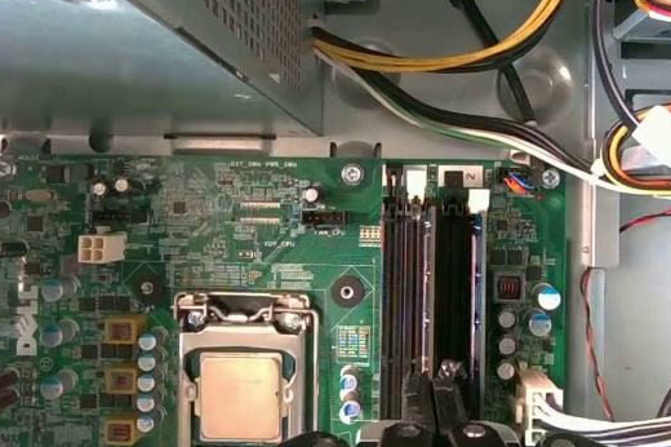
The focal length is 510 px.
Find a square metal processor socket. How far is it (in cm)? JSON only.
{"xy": [239, 384], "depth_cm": 18.3}
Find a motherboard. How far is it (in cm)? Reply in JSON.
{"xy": [196, 311], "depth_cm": 18.7}
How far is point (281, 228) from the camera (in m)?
0.190
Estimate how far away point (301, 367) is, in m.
0.184
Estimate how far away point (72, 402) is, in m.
0.189
